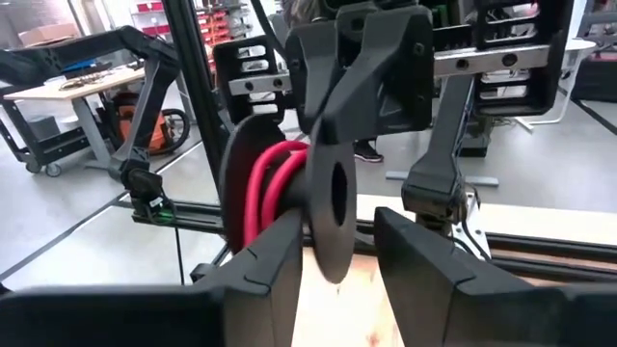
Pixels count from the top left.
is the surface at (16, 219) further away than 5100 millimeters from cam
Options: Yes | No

No

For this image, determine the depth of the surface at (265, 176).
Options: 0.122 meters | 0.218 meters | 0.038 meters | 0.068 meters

0.122 meters

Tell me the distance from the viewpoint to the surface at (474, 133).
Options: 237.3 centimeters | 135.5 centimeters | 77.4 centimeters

237.3 centimeters

